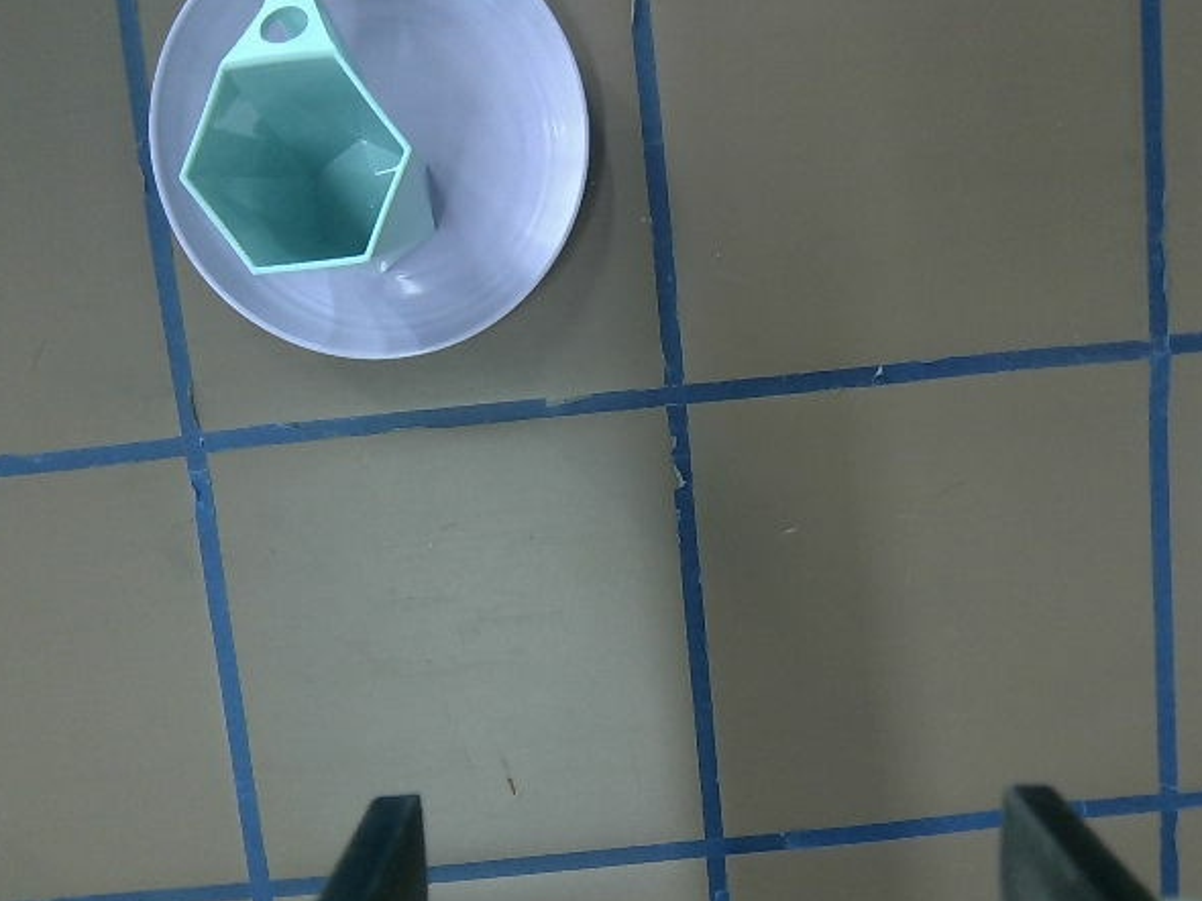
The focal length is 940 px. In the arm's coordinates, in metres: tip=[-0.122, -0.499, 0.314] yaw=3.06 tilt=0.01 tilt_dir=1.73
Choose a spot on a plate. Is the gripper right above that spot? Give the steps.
Plate: pixel (467, 62)
Going straight down, the gripper lands at: (656, 512)
Error right in the image ≈ -0.089 m
Error up in the image ≈ 0.219 m
Image right, in the arm's axes = (cos(yaw), sin(yaw)) = (cos(3.06), sin(3.06)) = (-0.997, 0.082)
Image up, in the arm's axes = (-sin(yaw), cos(yaw)) = (-0.082, -0.997)
Move = error right × image right + error up × image up = -0.089 × (-0.997, 0.082) + 0.219 × (-0.082, -0.997) = (0.071, -0.226) m
Target = tip + move = (-0.122, -0.499) + (0.071, -0.226) = (-0.051, -0.725) m
Distance to move = √(0.071² + (-0.226)²) = 0.237 m
Lined up (within 0.02 m)? 0.237 ≥ 0.02, so no
